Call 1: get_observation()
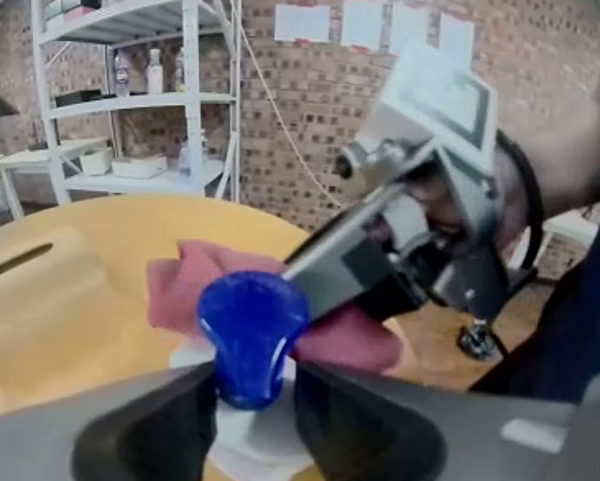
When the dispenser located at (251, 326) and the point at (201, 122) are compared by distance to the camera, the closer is the dispenser located at (251, 326).
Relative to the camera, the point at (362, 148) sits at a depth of 15.3 cm.
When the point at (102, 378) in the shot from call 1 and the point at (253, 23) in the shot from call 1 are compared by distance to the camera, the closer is the point at (102, 378) in the shot from call 1.
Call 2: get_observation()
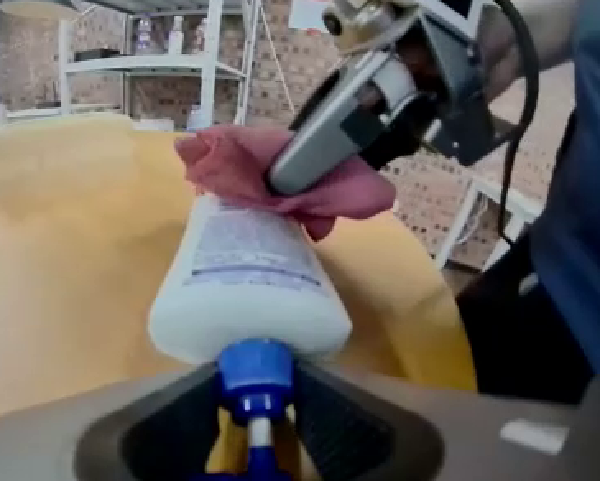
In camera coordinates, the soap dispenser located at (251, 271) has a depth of 10.1 cm.
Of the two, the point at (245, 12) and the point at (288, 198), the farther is the point at (245, 12).
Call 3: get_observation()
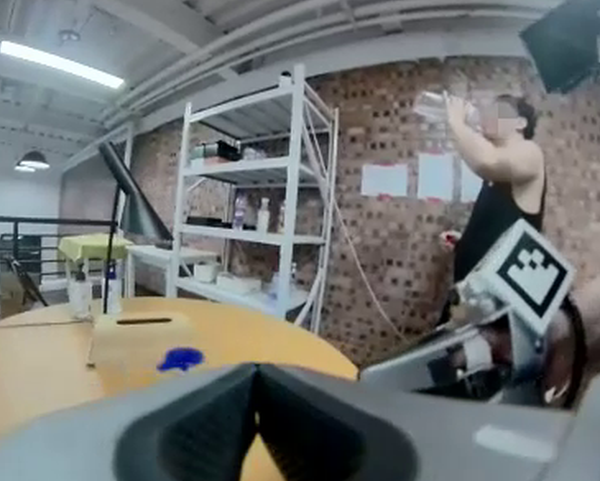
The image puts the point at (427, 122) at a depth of 146.9 cm.
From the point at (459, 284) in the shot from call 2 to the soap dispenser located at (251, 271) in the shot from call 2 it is 195.1 cm.
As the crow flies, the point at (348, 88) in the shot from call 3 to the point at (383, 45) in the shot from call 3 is 42.1 cm.
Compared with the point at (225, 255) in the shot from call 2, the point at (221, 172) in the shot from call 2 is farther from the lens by 3.0 cm.
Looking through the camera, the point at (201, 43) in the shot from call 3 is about 163.9 cm away.
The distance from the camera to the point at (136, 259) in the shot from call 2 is 15.5 cm.
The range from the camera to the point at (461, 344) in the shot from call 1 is 116.0 cm.
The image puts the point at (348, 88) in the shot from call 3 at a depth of 169.9 cm.
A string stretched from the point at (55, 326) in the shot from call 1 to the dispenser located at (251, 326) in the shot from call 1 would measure 32.3 cm.
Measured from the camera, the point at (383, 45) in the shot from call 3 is 154.7 cm away.
